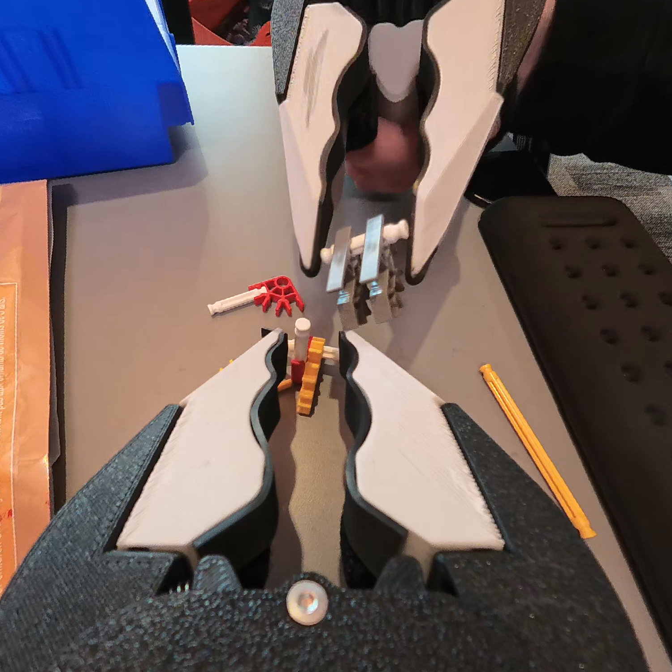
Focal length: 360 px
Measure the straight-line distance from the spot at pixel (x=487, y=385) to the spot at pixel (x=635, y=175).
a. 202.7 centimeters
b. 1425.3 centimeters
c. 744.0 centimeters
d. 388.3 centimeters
a. 202.7 centimeters
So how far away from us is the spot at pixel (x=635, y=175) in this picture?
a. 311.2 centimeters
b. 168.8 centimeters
b. 168.8 centimeters
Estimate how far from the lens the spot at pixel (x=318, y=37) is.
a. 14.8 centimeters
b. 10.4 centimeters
a. 14.8 centimeters
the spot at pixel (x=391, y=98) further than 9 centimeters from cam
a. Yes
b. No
a. Yes
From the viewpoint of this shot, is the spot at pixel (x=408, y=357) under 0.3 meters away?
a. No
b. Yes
b. Yes
